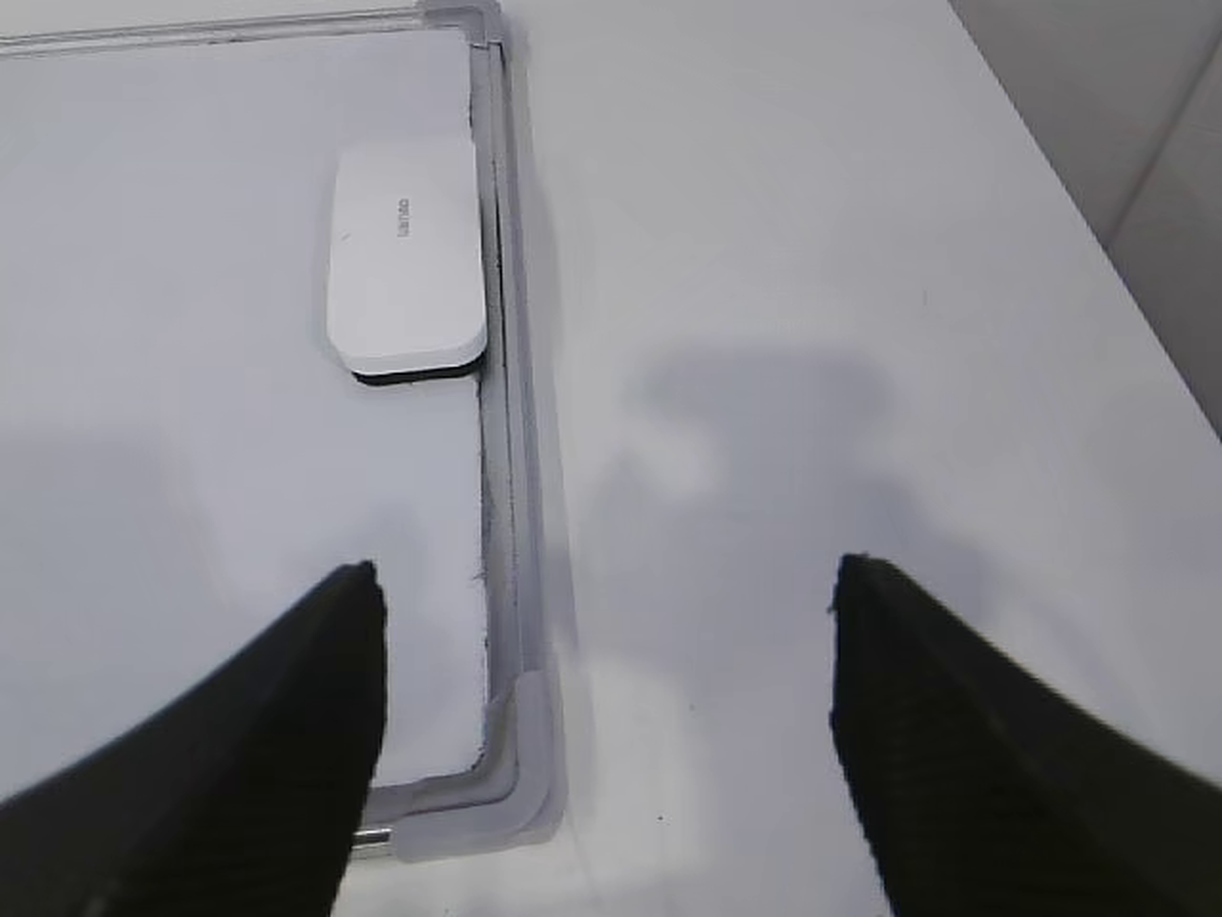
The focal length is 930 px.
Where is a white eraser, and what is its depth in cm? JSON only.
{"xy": [405, 285], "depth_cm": 37.1}
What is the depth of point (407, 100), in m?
0.51
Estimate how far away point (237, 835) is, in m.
0.08
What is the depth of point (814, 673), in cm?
32.0
